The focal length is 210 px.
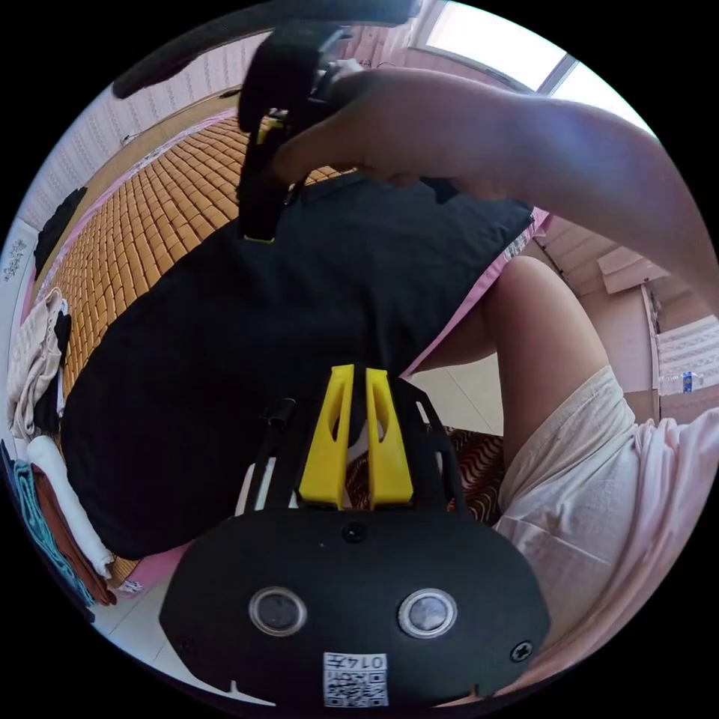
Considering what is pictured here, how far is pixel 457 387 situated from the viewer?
0.85m

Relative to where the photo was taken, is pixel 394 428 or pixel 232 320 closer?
pixel 394 428

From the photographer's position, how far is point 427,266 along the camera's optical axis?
23.9cm

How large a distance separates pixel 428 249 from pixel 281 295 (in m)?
0.19

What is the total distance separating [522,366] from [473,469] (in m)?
0.20

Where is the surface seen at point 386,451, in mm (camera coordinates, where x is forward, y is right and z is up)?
(74, 8, -32)

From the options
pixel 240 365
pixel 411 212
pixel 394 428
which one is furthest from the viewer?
pixel 411 212

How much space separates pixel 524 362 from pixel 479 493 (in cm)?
21.1

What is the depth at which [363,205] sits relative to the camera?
22.7 cm

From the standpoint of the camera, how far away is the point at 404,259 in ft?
0.76

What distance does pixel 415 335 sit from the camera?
0.23 metres

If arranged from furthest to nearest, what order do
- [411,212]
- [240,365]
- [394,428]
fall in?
[411,212] > [240,365] > [394,428]

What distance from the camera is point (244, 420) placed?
167 mm

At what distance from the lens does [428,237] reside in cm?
24.7

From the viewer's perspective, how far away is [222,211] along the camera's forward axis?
22.8 cm

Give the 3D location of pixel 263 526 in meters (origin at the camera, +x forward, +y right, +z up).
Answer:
(0.044, -0.027, -0.044)

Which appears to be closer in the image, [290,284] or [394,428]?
[394,428]

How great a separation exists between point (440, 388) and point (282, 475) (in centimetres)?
85.5

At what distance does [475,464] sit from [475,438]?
3.21 inches

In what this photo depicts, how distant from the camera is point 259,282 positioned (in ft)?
0.61

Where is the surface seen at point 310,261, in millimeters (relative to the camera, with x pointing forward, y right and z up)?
(203, -56, 109)

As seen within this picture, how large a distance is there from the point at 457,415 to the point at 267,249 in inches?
34.81

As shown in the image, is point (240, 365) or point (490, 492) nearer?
point (240, 365)
